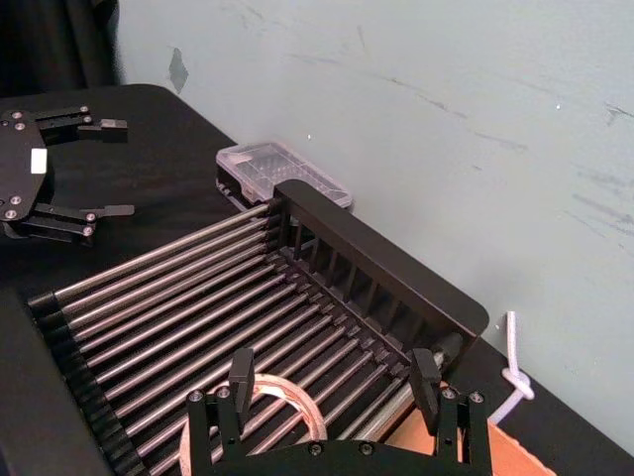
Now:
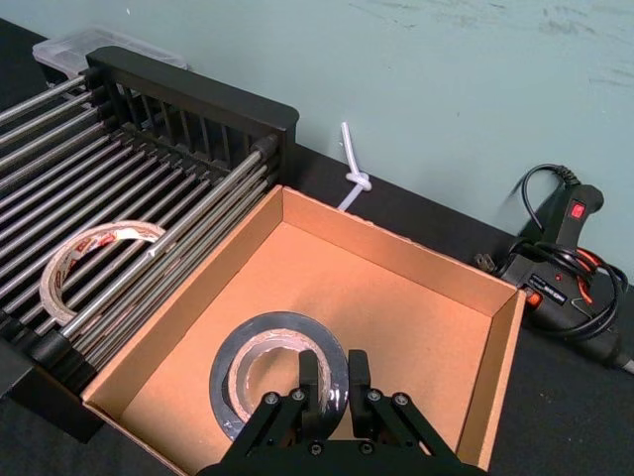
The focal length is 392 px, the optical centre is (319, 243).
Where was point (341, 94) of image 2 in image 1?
[520, 286]
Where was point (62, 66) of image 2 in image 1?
[239, 176]
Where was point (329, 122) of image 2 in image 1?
[494, 304]
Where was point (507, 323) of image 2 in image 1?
out of view
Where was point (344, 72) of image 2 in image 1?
[533, 269]
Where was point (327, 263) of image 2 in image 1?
out of view
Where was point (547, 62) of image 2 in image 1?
out of view
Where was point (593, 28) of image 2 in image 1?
out of view
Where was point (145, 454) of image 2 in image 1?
out of view
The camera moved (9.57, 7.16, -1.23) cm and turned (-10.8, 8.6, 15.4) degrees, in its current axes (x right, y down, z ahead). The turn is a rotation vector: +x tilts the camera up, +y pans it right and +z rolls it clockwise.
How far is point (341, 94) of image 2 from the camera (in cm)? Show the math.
Same point in image 1: (520, 286)
Lens distortion: small
Corrected for the turn = (520, 286) rotated by (10.8, -8.6, -15.4) degrees = (447, 168)
Shift in x = 447 − 341 = 106 px
Pixels from centre = 447 − 319 = 128 px
Depth = (focal length × move right − pixels from centre × move ahead) / shift = (392 × 9.57 − 128 × (-1.23)) / 106 = (3751.44 − (-157.44)) / 106 = 3908.88 / 106 = 36.9 cm
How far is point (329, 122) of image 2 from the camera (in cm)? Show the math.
Same point in image 1: (494, 304)
Lens distortion: small
Corrected for the turn = (494, 304) rotated by (10.8, -8.6, -15.4) degrees = (427, 191)
Shift in x = 427 − 329 = 98 px
Pixels from centre = 427 − 319 = 108 px
Depth = (focal length × move right − pixels from centre × move ahead) / shift = (392 × 9.57 − 108 × (-1.23)) / 98 = (3751.44 − (-132.84)) / 98 = 3884.28 / 98 = 39.6 cm
